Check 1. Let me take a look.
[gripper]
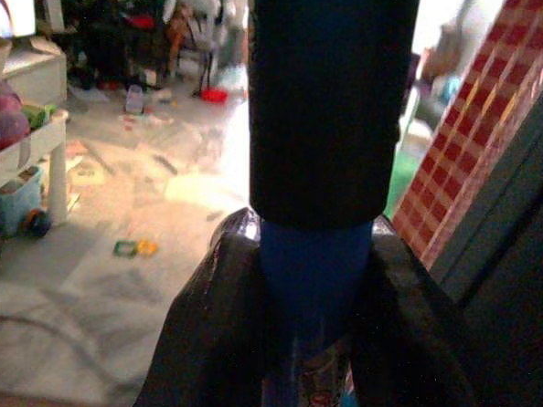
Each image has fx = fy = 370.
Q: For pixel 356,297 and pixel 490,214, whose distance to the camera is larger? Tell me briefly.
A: Pixel 490,214, by depth.
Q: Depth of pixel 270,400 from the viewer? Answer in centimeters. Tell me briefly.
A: Approximately 8.4 centimetres.
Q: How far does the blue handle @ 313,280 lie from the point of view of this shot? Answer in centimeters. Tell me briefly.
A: Depth: 6.5 centimetres.
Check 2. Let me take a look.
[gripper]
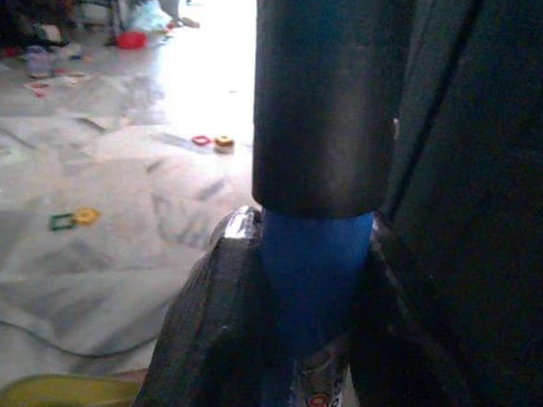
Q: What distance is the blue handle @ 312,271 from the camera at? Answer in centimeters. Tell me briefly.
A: Roughly 6.6 centimetres from the viewpoint.
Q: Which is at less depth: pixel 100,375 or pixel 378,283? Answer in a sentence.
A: Pixel 378,283 is the nearer one.
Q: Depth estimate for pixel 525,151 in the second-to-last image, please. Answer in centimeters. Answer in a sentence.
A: Its depth is about 53.9 centimetres.
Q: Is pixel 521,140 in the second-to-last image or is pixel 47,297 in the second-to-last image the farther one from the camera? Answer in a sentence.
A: I'd go with pixel 47,297 in the second-to-last image.
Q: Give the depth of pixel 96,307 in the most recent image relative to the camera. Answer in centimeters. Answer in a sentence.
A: It's 92.9 centimetres away.
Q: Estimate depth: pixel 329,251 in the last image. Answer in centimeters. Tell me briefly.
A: Roughly 6.4 centimetres.
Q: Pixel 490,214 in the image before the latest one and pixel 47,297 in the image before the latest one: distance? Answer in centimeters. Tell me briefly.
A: About 107.9 centimetres apart.
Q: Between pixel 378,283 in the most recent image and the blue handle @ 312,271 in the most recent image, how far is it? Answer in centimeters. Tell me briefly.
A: Roughly 1.2 centimetres.
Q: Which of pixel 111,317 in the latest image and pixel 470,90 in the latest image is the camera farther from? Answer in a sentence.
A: I think pixel 111,317 in the latest image.
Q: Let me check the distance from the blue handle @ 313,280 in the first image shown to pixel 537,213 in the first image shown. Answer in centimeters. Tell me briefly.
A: approx 66.2 centimetres
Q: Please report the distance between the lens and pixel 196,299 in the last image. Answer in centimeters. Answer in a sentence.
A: I'd say 6.1 centimetres.
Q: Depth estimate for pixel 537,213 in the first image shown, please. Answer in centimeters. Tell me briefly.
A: About 58.8 centimetres from the camera.
